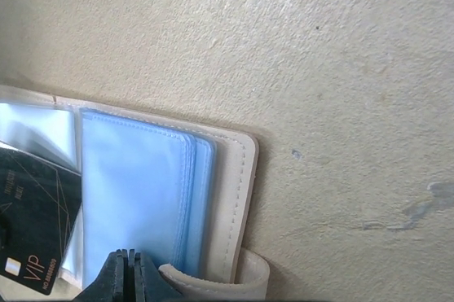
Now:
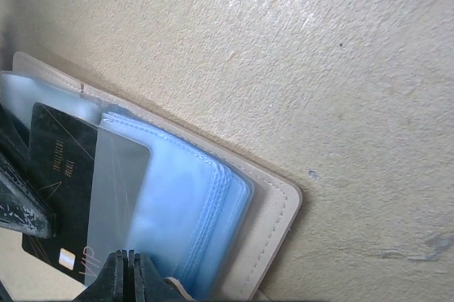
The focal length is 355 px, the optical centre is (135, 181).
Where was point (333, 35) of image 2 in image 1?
[310, 19]
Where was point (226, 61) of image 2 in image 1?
[209, 49]
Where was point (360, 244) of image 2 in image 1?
[343, 218]
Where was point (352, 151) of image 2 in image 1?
[332, 129]
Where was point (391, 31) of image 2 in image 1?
[363, 12]
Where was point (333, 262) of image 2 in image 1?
[319, 237]
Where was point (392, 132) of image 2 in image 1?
[368, 108]
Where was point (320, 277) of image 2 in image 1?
[307, 253]
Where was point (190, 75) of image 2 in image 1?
[174, 64]
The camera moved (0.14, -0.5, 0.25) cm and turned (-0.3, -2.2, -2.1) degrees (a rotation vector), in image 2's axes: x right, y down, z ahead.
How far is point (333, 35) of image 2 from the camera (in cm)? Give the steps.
In image 1: (310, 19)
Lens distortion: small
With the camera's turn undone = (310, 19) rotated by (0.3, 2.2, 2.1) degrees = (334, 20)
Shift in y = 20 - 35 = -15 px
Pixels from centre = 20 - 181 = -161 px
Depth = (focal length · move down - pixels from centre · move ahead) / shift = (355 · (-0.5) - (-161) · 0.25) / (-15) = (-177.5 - (-40.25)) / (-15) = -137.25 / (-15) = 9.2 cm
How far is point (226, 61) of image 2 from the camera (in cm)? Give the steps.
In image 1: (209, 49)
Lens distortion: small
With the camera's turn undone = (209, 49) rotated by (0.3, 2.2, 2.1) degrees = (228, 49)
Shift in y = 49 - 61 = -12 px
Pixels from centre = 49 - 181 = -132 px
Depth = (focal length · move down - pixels from centre · move ahead) / shift = (355 · (-0.5) - (-132) · 0.25) / (-12) = (-177.5 - (-33)) / (-12) = -144.5 / (-12) = 12.0 cm
